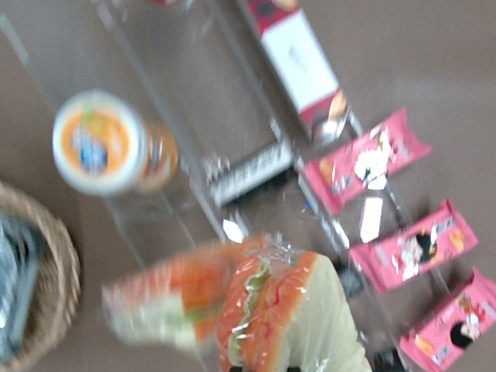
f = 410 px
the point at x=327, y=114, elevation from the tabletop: 11.3 cm.
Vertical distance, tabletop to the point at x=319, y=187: 5.6 cm.
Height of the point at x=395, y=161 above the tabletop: 6.8 cm.
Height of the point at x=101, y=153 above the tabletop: 23.4 cm.
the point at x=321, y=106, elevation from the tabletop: 11.3 cm.
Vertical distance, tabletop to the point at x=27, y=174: 0.0 cm.
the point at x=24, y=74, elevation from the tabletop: 0.0 cm.
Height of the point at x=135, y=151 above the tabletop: 23.1 cm.
